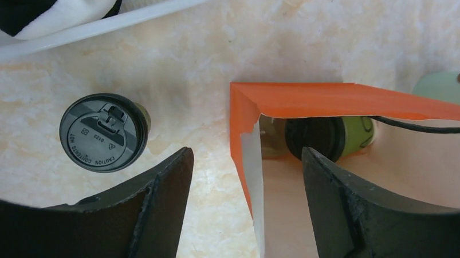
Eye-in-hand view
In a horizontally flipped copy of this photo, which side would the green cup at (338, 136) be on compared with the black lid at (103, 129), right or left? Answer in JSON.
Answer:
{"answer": "left"}
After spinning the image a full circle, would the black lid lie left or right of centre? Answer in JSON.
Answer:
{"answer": "left"}
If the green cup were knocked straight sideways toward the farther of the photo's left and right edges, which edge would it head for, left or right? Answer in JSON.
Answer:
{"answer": "left"}
